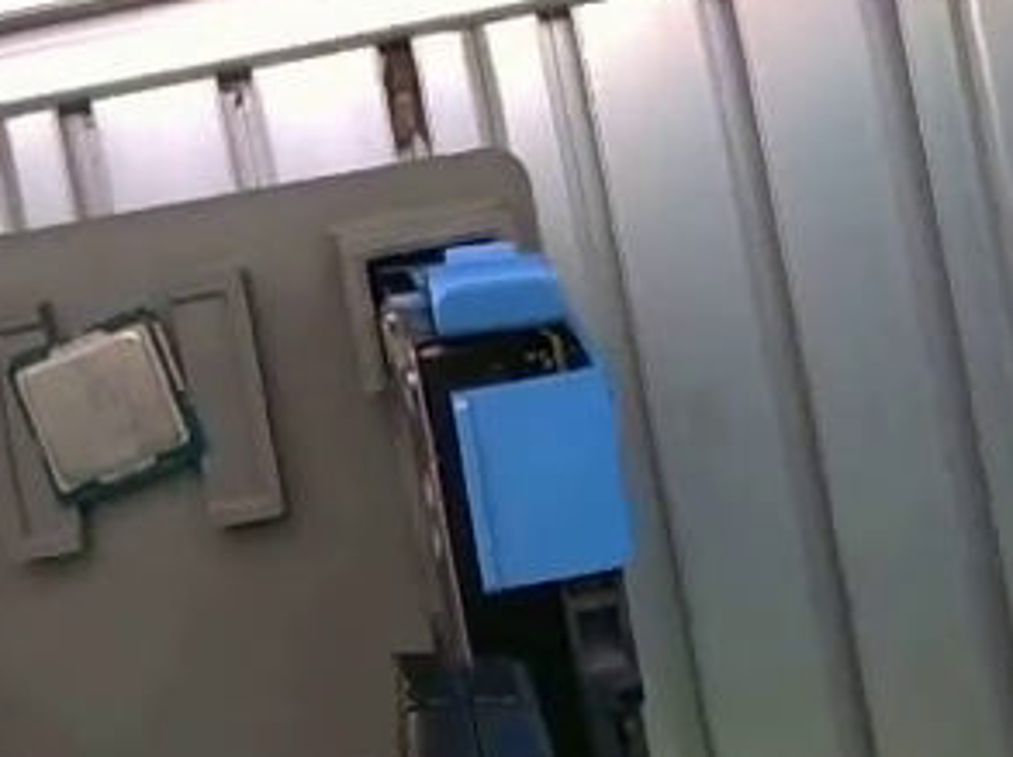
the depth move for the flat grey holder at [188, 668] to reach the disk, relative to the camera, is closer
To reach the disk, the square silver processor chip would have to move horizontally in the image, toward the right.
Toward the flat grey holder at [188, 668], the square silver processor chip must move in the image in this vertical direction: down.
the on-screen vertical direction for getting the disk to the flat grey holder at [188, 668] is down
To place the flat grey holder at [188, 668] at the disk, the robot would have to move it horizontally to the right in the image.
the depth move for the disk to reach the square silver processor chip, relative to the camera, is farther
